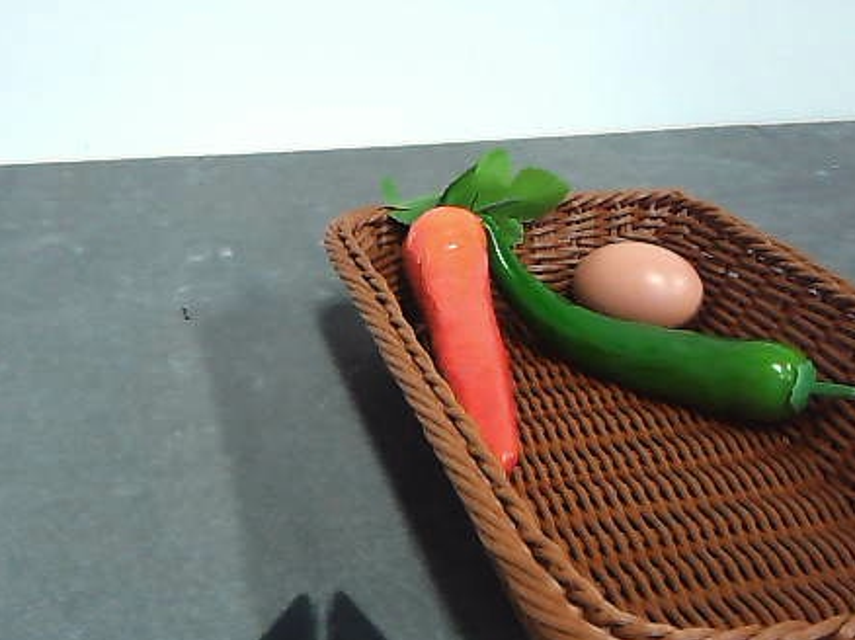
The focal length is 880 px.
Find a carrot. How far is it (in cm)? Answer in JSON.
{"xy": [446, 248], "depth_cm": 38.3}
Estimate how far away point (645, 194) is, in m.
0.456
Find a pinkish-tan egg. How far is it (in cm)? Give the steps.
Location: (641, 281)
Edge pixels: (577, 270), (702, 292)
Apparent span = √((702 - 577)² + (292 - 270)²) = 127 px
Real span ≈ 5.7 cm
Depth = focal length · real span / apparent span = 880 · 5.7 / 127 = 39.5 cm
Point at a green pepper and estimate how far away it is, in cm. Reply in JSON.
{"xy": [744, 379], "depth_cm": 34.1}
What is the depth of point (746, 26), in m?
0.756
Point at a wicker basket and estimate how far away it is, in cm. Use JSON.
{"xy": [713, 578], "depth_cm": 28.9}
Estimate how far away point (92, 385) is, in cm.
41.3
